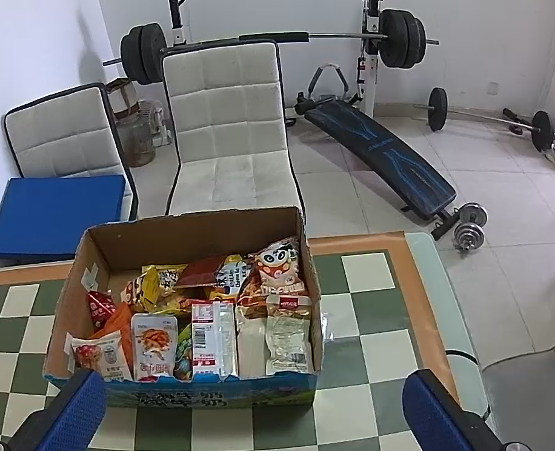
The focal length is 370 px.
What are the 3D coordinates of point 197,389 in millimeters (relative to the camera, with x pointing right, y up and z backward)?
(-85, -176, -370)

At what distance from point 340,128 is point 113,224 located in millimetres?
1536

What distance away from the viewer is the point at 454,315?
0.516 metres

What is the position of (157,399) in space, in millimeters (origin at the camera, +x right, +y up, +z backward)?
(-143, -208, -399)

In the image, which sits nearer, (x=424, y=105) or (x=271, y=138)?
(x=271, y=138)

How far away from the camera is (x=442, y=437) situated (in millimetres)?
80

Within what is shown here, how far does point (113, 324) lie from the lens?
1.545 feet

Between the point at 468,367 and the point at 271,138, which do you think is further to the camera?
the point at 271,138

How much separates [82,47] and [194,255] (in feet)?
5.168

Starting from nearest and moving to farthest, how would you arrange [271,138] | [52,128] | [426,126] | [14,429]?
1. [14,429]
2. [52,128]
3. [271,138]
4. [426,126]

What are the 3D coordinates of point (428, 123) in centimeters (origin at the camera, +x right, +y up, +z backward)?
(100.9, 69.9, -230.7)

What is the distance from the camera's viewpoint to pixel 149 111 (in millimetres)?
2044

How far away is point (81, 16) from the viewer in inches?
58.13

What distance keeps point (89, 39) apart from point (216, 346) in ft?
6.033

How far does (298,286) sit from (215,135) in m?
0.928

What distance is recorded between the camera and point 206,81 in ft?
3.814

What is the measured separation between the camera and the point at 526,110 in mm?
2285

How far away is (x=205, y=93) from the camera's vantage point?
118.5 centimetres

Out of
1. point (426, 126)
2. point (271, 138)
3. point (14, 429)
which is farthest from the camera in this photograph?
point (426, 126)

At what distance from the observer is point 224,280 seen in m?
0.520

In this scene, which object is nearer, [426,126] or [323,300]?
[323,300]

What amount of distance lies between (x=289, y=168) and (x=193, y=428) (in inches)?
38.21

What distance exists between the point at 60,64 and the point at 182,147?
2.462 ft
